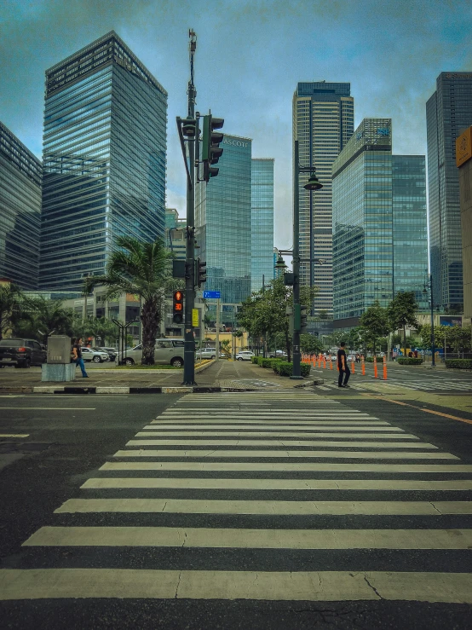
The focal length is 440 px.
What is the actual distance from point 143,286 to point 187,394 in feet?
40.0

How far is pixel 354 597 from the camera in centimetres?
260

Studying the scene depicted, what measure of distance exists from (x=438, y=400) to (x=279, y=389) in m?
5.30

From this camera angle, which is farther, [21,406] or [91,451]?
[21,406]

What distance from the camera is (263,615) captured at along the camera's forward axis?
7.90 feet

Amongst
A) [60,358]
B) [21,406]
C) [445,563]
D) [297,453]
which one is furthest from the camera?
[60,358]

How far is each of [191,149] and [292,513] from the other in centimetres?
1464

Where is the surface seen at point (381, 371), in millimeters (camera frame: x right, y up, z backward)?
(11608, -4493, -34969)

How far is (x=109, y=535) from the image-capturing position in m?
3.39

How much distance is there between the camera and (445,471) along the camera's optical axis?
5.27 metres

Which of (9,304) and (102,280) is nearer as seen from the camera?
(102,280)

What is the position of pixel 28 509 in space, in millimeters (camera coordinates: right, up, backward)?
(-1866, -1747, -3936)

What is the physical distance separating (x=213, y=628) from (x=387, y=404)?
10662 mm

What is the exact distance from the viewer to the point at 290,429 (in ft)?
25.6

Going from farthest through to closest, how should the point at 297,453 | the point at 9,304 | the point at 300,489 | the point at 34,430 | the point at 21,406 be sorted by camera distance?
the point at 9,304, the point at 21,406, the point at 34,430, the point at 297,453, the point at 300,489

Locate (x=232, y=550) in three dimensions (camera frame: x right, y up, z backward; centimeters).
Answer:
(-3, -170, -317)

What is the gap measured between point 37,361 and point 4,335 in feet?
75.4

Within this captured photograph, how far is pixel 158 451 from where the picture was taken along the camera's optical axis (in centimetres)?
604

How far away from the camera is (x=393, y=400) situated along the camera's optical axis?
518 inches

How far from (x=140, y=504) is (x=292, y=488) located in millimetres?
1568

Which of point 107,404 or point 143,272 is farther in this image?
point 143,272

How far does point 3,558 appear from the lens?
3.02 meters

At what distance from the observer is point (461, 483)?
4.77m
